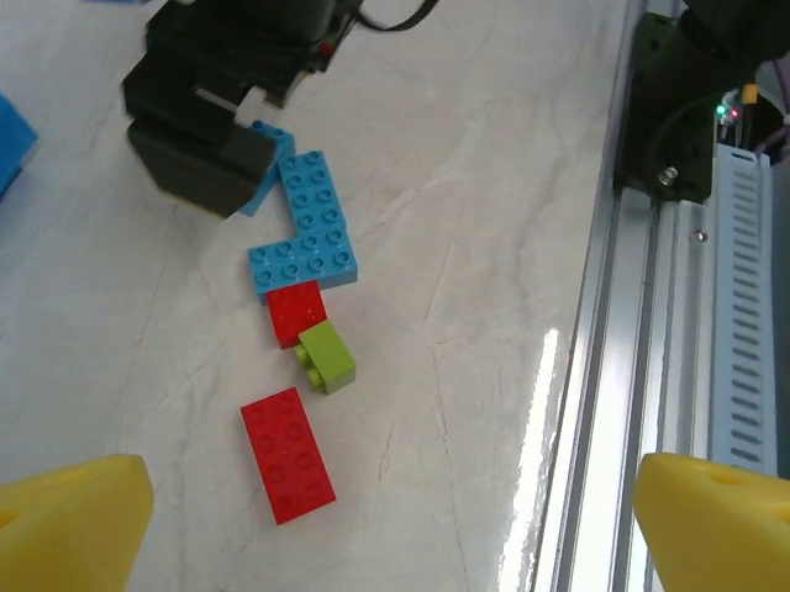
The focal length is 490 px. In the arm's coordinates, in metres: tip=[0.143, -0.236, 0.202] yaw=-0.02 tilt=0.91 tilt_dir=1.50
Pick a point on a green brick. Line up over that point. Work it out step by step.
Green brick: at (322, 352)
Spot straight below the gripper: (369, 515)
Offset right in the image ~ -0.028 m
Offset up in the image ~ 0.080 m
Image right, in the arm's axes = (cos(yaw), sin(yaw)) = (cos(-0.02), sin(-0.02)) = (1.000, -0.020)
Image up, in the arm's axes = (-sin(yaw), cos(yaw)) = (0.020, 1.000)
Move = offset right * image right + offset up * image up = -0.028 * (1.000, -0.020) + 0.080 * (0.020, 1.000) = (-0.026, 0.081) m
New position = tip + move = (0.143, -0.236) + (-0.026, 0.081) = (0.117, -0.155) m
Distance to move = sqrt((-0.026)**2 + 0.081**2) = 0.085 m
Lined up to begin with (within 0.02 m)? 0.085 >= 0.02, so no
